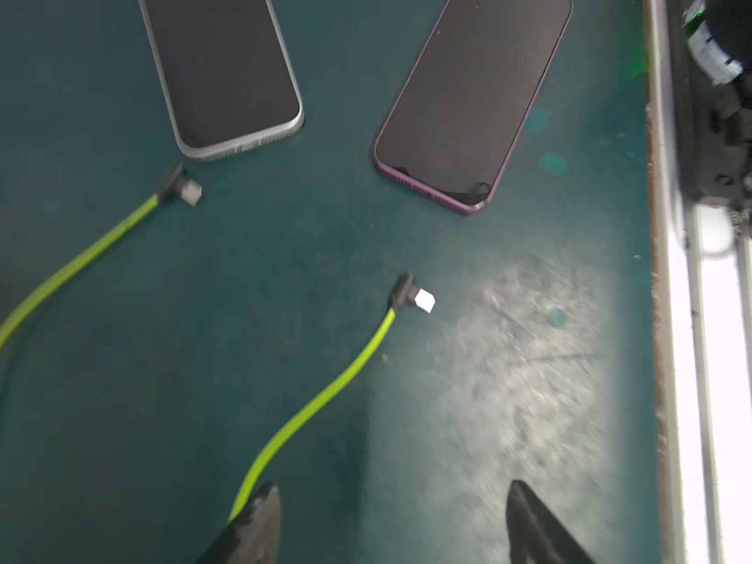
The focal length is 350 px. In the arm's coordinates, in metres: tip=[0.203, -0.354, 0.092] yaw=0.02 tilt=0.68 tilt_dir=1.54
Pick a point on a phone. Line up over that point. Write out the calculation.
Phone: at (445, 143)
Going straight down, the gripper lands at: (386, 449)
Offset right in the image ≈ 0.034 m
Offset up in the image ≈ 0.156 m
Image right, in the arm's axes = (cos(yaw), sin(yaw)) = (cos(0.02), sin(0.02)) = (1.000, 0.020)
Image up, in the arm's axes = (-sin(yaw), cos(yaw)) = (-0.020, 1.000)
Move = offset right × image right + offset up × image up = 0.034 × (1.000, 0.020) + 0.156 × (-0.020, 1.000) = (0.031, 0.157) m
Target = tip + move = (0.203, -0.354) + (0.031, 0.157) = (0.234, -0.197) m
Distance to move = √(0.031² + 0.157²) = 0.160 m
Lined up before the move (within 0.02 m)? 0.160 ≥ 0.02, so no
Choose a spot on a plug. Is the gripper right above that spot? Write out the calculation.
Plug: at (179, 185)
Going straight down, the gripper lands at: (386, 449)
Offset right in the image ≈ -0.111 m
Offset up in the image ≈ 0.129 m
Image right, in the arm's axes = (cos(yaw), sin(yaw)) = (cos(0.02), sin(0.02)) = (1.000, 0.020)
Image up, in the arm's axes = (-sin(yaw), cos(yaw)) = (-0.020, 1.000)
Move = offset right × image right + offset up × image up = -0.111 × (1.000, 0.020) + 0.129 × (-0.020, 1.000) = (-0.114, 0.127) m
Target = tip + move = (0.203, -0.354) + (-0.114, 0.127) = (0.089, -0.227) m
Distance to move = √((-0.114)² + 0.127²) = 0.171 m
Lined up (within 0.02 m)? 0.171 ≥ 0.02, so no
